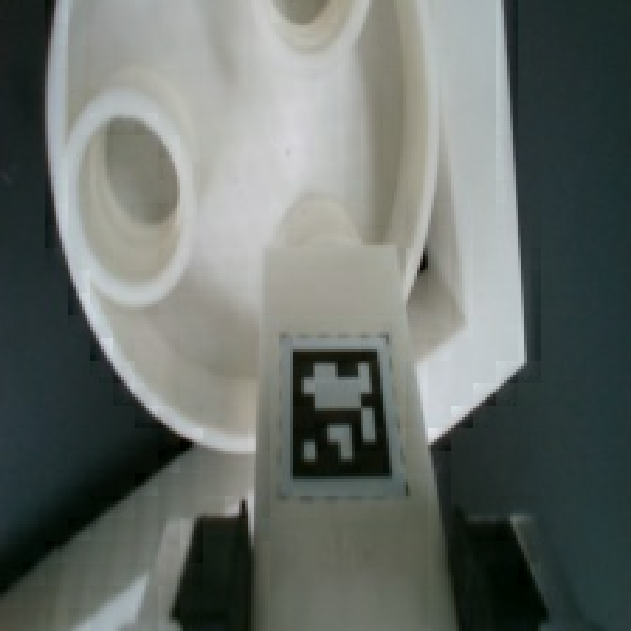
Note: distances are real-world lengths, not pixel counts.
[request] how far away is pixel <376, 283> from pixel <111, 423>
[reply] 113 mm
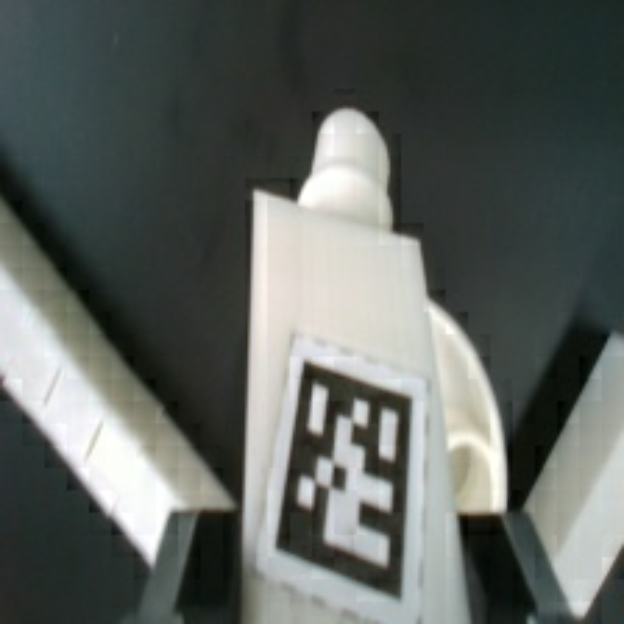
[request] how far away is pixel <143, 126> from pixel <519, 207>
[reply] 174 mm
